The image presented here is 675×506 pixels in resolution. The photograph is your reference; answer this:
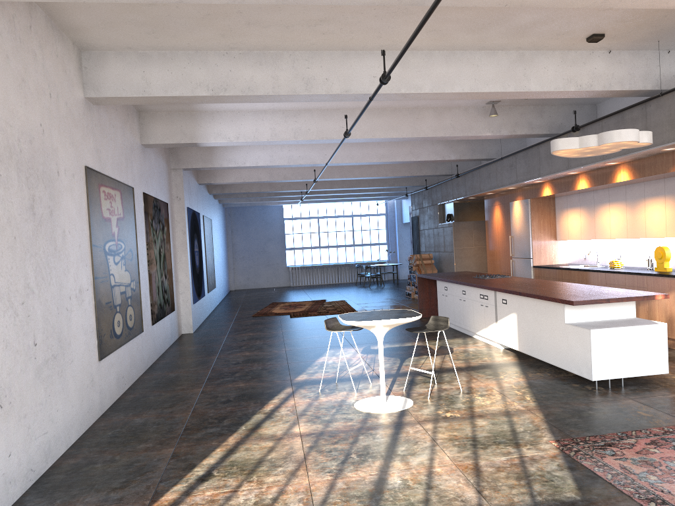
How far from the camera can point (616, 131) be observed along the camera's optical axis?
634cm

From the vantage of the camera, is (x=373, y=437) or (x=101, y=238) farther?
(x=101, y=238)

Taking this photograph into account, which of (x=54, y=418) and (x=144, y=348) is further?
(x=144, y=348)

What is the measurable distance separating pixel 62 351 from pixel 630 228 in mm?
8553

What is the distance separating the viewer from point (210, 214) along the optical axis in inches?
708

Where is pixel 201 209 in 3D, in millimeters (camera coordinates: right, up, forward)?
(-4258, 1479, 15433)

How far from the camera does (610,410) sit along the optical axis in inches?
218

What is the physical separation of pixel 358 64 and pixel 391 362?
4017 mm

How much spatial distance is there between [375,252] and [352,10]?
20730 mm

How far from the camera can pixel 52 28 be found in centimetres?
551

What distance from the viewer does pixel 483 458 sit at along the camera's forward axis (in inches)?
177

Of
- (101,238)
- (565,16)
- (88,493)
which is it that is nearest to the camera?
(88,493)

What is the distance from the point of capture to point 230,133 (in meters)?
9.49

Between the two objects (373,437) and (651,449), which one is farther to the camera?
(373,437)

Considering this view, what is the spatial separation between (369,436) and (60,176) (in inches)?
148

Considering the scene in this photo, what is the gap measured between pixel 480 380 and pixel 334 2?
179 inches

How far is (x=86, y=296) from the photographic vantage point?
6.04 meters

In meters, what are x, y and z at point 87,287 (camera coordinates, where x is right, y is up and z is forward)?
(-2.87, -0.23, 6.10)

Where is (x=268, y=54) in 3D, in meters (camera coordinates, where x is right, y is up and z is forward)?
(-1.08, 2.43, 6.70)

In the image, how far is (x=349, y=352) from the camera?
9217 mm

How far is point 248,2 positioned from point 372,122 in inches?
228

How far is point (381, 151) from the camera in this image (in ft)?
42.1

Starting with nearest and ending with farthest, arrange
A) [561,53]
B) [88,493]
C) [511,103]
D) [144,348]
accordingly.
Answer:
[88,493] < [561,53] < [144,348] < [511,103]
